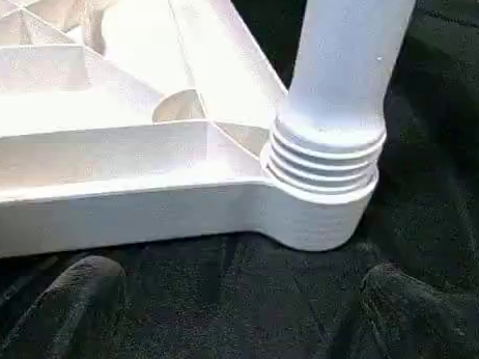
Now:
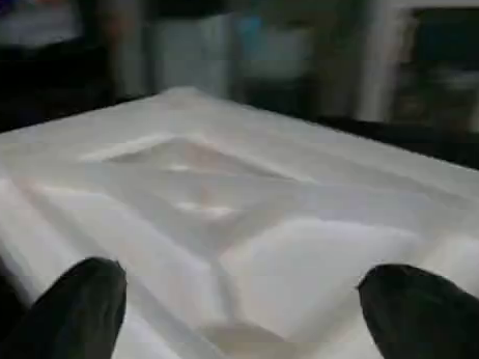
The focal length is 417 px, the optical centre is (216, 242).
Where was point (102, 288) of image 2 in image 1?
on the gripper
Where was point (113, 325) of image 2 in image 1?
on the gripper
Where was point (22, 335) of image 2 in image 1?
on the gripper
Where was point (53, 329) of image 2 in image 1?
on the gripper
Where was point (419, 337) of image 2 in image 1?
on the gripper
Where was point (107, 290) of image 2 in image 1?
on the gripper
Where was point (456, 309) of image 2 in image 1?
on the gripper
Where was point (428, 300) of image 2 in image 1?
on the gripper
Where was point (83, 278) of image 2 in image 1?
on the gripper
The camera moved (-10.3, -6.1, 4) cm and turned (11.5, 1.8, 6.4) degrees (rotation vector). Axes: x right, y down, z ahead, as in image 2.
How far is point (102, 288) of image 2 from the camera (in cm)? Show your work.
Match in image 1: it moves with the camera, so can't triangulate
Depth ≈ 8.4 cm
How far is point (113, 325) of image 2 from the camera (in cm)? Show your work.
Match in image 1: it moves with the camera, so can't triangulate
Depth ≈ 9.0 cm
